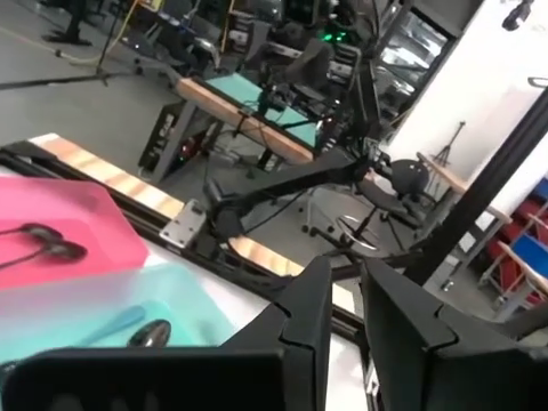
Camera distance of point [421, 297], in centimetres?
around 7.5 cm
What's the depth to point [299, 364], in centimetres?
around 4.2 cm
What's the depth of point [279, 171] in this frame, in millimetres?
around 715 mm
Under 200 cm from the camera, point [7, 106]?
no
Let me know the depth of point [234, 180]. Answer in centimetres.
around 70.1 cm
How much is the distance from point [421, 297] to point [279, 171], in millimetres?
around 646 mm
